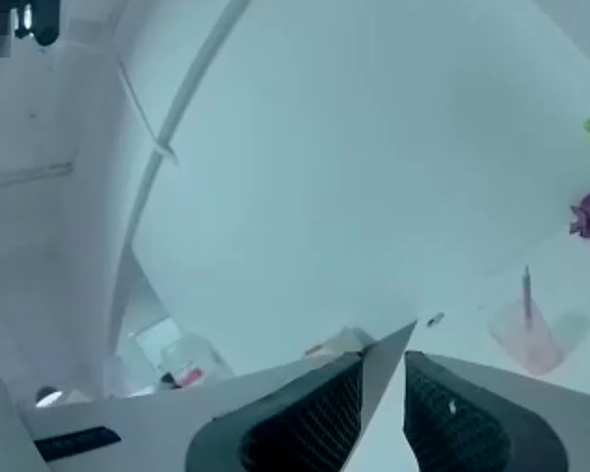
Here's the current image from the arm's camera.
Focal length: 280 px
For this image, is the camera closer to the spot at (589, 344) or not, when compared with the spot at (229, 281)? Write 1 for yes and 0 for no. 1
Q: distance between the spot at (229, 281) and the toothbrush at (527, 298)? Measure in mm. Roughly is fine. 1221 millimeters
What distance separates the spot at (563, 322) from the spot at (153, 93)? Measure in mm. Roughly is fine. 1706 millimeters
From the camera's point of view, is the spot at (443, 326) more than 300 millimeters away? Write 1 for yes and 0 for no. 1
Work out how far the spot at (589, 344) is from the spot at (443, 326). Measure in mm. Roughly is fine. 418 millimeters
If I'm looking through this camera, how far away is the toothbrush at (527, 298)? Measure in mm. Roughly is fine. 243 millimeters
